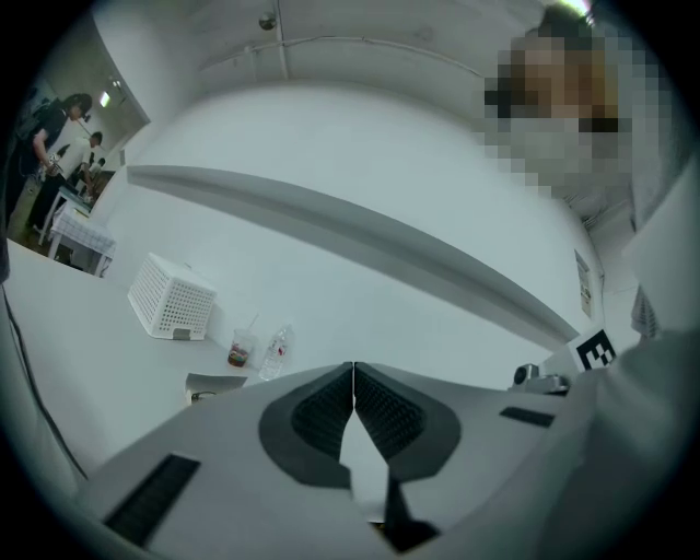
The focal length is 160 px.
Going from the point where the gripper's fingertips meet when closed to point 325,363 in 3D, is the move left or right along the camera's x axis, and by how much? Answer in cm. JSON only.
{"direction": "left", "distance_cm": 10.5}

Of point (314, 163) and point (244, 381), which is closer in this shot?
point (244, 381)

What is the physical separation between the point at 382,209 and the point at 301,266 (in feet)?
1.31

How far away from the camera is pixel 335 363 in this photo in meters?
0.59

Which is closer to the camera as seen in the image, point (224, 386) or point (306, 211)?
point (224, 386)

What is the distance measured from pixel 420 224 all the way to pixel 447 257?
0.20 metres

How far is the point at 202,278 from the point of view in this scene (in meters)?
0.66

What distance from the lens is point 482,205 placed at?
23.06 inches

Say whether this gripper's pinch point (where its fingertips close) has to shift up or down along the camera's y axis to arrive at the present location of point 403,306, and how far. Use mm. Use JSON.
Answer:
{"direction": "down", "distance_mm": 57}

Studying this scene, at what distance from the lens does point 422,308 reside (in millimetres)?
659

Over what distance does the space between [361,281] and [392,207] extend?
12.49 inches

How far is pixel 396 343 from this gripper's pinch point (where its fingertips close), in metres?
0.58

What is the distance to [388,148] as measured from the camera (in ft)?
2.05

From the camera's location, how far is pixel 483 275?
2.034ft

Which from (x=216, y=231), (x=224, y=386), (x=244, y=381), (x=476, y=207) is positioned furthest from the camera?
(x=216, y=231)

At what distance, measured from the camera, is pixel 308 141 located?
67.8cm

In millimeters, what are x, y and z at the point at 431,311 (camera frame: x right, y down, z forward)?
(345, 133, 658)

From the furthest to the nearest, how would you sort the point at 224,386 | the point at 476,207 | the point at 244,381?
the point at 476,207, the point at 244,381, the point at 224,386

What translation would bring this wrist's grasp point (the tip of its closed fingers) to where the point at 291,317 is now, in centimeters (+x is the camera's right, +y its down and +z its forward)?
(-24.4, 9.7, 52.1)

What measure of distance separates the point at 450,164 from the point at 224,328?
4.141 feet

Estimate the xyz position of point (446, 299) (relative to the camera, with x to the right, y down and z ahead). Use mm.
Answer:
(429, 85, 673)

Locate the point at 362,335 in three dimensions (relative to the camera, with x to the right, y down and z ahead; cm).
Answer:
(4.7, 21.6, 62.5)

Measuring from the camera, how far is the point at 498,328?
64.3cm

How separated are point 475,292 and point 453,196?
0.46m

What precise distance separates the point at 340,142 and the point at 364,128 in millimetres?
164

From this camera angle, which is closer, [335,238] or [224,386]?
[224,386]

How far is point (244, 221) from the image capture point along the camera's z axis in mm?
738
